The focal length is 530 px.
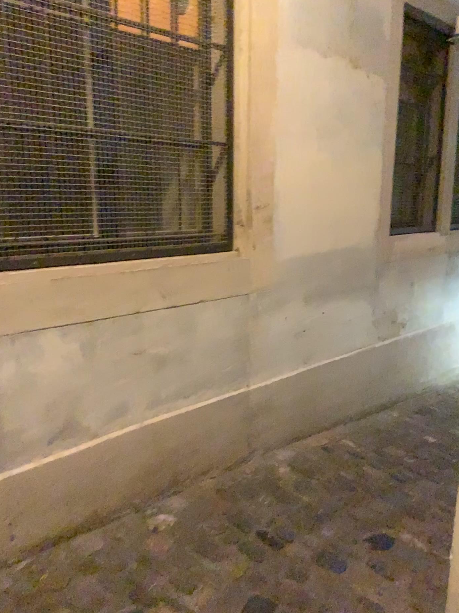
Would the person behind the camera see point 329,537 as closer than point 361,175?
Yes

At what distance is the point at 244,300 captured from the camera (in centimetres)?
232

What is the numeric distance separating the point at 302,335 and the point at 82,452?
1249 mm

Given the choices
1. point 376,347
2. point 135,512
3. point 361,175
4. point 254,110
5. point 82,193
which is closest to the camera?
point 82,193

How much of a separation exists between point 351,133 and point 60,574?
233cm

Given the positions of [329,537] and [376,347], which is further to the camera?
[376,347]

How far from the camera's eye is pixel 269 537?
6.23ft

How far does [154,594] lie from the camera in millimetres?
1613

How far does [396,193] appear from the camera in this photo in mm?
3299

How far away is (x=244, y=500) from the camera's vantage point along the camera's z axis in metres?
2.13

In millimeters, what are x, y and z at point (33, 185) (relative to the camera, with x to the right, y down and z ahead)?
(-628, -386, 1681)

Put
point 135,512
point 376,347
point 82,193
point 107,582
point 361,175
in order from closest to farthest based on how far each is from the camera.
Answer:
point 107,582
point 82,193
point 135,512
point 361,175
point 376,347

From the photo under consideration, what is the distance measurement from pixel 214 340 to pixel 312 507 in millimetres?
774

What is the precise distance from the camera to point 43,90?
1.66m

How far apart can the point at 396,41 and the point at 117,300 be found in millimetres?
2236

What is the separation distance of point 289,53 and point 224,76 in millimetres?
332

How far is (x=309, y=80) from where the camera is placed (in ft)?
7.89

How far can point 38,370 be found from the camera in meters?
1.68

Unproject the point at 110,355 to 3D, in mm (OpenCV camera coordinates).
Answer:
(-423, 173, 1869)

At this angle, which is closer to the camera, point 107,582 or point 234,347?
point 107,582

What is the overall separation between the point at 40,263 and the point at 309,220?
1.34 meters

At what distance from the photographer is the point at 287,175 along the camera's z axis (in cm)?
239

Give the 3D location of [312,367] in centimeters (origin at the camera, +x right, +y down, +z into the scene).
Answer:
(43, 32, 274)
